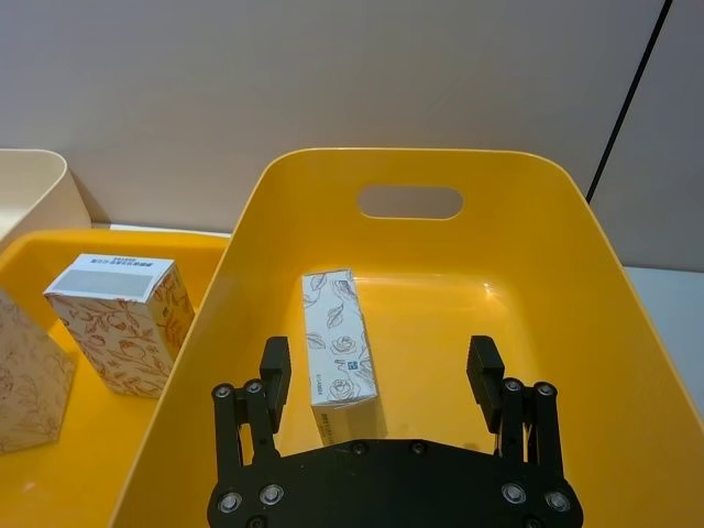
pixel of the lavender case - Lavender case not found
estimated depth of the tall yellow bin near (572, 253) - 26.7 centimeters
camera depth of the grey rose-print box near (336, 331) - 25.5 centimeters
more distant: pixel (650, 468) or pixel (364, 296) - Pixel (364, 296)
